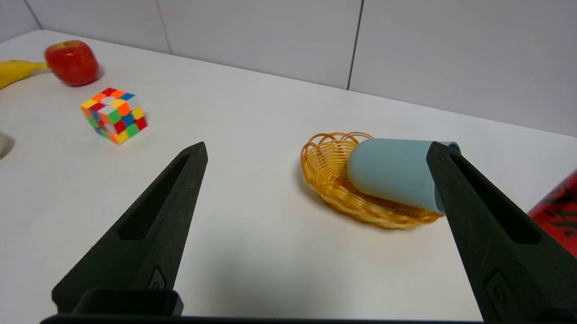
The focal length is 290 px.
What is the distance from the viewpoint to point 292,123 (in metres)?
0.49

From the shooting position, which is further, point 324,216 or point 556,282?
point 324,216

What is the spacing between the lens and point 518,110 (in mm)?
476

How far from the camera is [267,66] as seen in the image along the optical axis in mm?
594

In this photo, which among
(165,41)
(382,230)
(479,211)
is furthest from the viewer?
(165,41)

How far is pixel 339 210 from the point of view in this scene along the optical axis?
1.197 ft

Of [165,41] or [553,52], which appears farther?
[165,41]

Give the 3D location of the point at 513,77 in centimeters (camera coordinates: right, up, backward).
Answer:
(34.3, 13.4, -44.7)

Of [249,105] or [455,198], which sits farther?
[249,105]

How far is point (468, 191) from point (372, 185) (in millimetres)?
236

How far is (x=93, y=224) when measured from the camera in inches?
13.68

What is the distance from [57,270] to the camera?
1.011ft

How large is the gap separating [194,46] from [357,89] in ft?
1.18

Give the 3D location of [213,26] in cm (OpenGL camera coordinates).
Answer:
(-15.4, 27.3, -57.7)

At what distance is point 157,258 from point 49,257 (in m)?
0.35

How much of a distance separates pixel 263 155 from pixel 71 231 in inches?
10.00

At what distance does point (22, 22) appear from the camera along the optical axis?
2.390 feet

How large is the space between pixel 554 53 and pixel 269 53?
44.9 cm

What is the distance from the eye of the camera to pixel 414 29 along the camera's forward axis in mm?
453

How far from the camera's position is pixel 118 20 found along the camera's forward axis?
65.2 centimetres

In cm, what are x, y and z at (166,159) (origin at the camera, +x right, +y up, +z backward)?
(-18.2, 0.7, -42.7)

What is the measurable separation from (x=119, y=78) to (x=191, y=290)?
0.49 m

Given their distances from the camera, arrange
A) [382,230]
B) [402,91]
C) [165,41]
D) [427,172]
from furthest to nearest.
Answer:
[165,41], [402,91], [382,230], [427,172]
